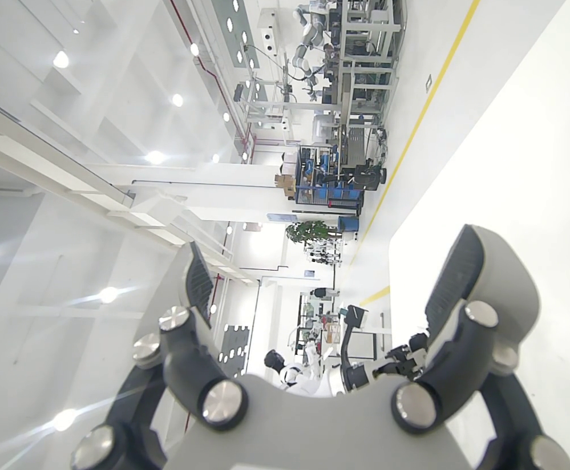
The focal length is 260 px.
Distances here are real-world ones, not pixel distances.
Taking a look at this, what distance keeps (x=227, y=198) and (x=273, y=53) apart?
3030 millimetres

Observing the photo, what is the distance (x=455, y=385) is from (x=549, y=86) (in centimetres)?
34.9

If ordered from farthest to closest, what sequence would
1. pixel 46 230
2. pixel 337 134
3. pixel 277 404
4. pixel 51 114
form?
1. pixel 337 134
2. pixel 46 230
3. pixel 51 114
4. pixel 277 404

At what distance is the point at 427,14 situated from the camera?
230.4 cm

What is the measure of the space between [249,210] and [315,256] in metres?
2.63

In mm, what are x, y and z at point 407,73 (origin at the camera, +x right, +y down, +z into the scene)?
(1536, -2023, 2872)

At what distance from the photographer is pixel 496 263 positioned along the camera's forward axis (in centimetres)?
7.2

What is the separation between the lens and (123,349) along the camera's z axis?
4.97 meters

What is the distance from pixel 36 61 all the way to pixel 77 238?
217.8 centimetres

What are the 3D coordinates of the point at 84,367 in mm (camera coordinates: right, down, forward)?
(-2906, 1952, 4390)

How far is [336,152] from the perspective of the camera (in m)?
4.69

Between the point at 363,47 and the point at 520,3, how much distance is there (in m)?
2.73

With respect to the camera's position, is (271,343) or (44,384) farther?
(271,343)

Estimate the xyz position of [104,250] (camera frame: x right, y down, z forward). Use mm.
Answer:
(-2765, 225, 4491)

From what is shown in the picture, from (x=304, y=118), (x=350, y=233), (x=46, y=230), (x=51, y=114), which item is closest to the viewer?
(x=51, y=114)

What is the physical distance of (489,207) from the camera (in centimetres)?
31.8

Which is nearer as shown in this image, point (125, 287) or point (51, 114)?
point (51, 114)

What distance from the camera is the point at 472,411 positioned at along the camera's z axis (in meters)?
0.34

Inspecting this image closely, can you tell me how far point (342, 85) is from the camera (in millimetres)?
3679

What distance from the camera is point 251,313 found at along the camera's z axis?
24.395 feet

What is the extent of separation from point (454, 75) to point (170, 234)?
506.4 cm

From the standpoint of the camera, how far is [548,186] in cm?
22.0

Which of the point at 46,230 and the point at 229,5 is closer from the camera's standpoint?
the point at 46,230
